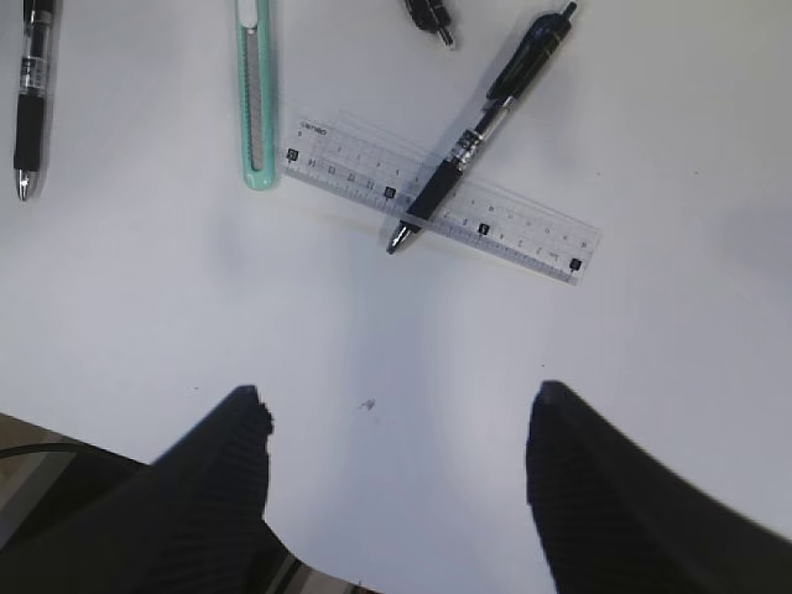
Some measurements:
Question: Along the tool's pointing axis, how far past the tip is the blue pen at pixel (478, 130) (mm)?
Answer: 197

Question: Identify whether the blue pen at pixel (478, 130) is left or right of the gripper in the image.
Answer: right

